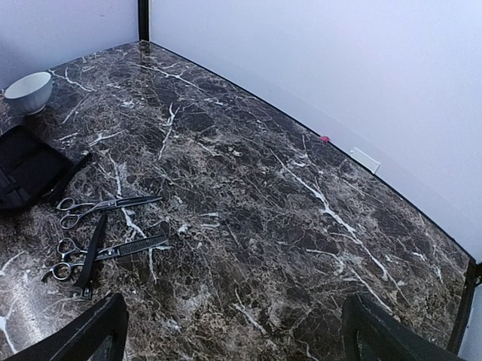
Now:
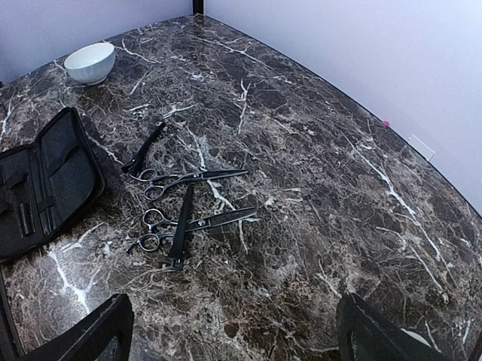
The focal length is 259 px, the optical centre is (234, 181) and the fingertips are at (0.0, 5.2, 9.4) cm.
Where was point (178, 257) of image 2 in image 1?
[85, 287]
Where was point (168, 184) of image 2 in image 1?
[83, 213]
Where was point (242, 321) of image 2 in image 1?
[150, 354]
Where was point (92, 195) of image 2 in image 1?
[15, 222]
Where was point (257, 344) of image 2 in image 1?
out of view
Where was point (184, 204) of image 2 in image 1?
[95, 233]
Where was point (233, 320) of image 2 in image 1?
[140, 353]
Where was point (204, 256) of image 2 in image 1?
[112, 285]
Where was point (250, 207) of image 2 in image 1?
[160, 235]
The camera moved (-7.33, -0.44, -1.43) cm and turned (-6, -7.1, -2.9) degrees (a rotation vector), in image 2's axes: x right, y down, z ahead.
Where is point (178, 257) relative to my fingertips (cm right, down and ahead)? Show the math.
Same point in image 1: (85, 287)
Lens distortion: too large to triangulate
Depth by eye ~ 26.4 cm
Right of the camera ~ -6.0 cm
Down from the camera ~ 8.2 cm
From the fingertips = (right, down, depth) - fingertips = (-6.0, 8.2, 26.4) - (0.0, 5.2, 9.4) = (-6.0, 3.0, 17.0) cm
Between the fingers? no
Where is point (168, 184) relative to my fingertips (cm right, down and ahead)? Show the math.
Same point in image 1: (83, 213)
Lens distortion: too large to triangulate
Depth by eye ~ 33.9 cm
Right of the camera ~ -8.8 cm
Down from the camera ~ 0.5 cm
From the fingertips = (right, down, depth) - fingertips = (-8.8, 0.5, 33.9) - (0.0, 5.2, 9.4) = (-8.8, -4.7, 24.5) cm
Between the fingers? no
